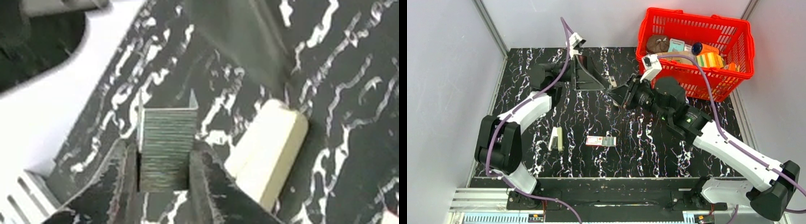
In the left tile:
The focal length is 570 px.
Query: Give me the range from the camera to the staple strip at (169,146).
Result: Roughly 5.2 inches from the viewpoint.
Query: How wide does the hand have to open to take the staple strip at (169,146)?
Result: Roughly 0.5 inches.
